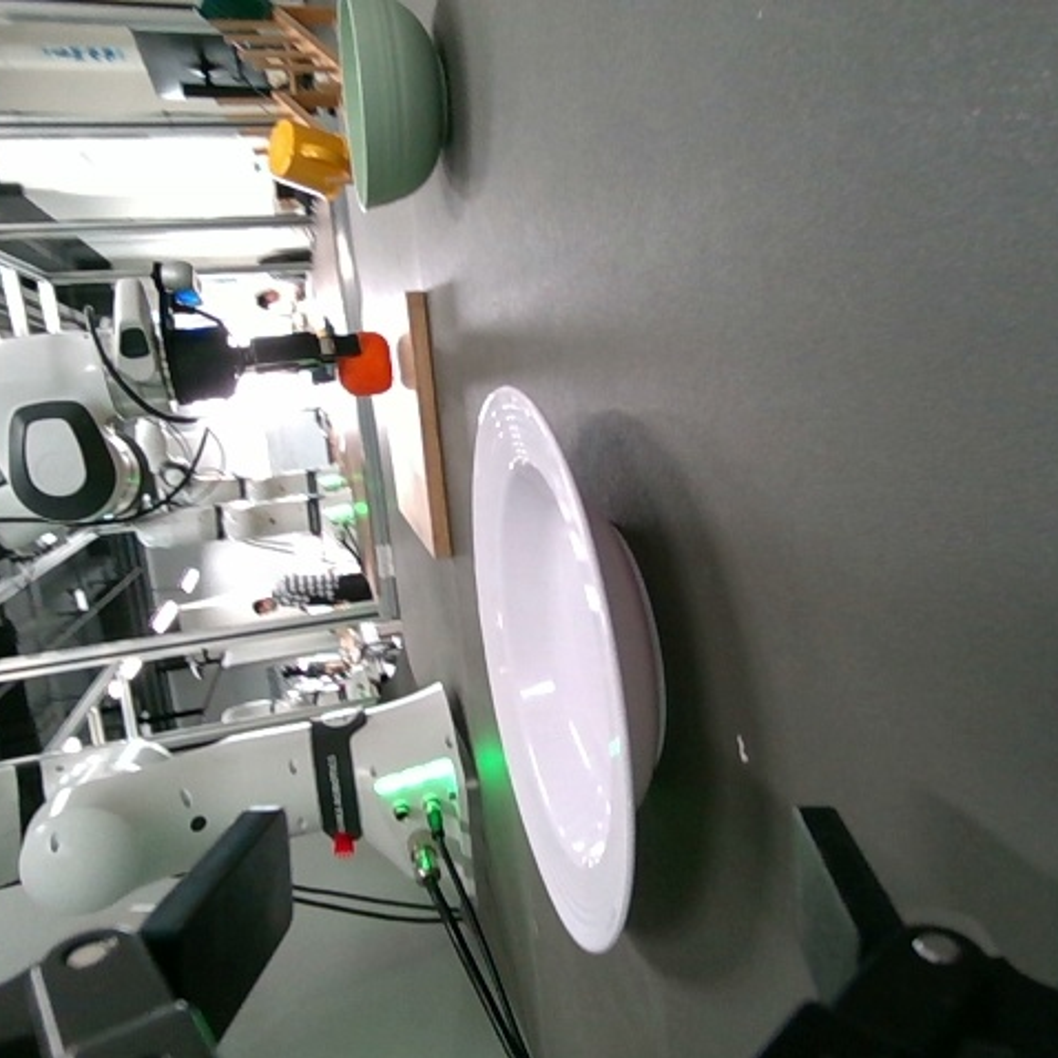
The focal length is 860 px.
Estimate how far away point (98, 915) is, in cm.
76.2
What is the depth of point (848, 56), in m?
0.163
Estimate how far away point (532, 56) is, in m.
0.353
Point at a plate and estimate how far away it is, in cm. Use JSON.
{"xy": [565, 618], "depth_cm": 37.6}
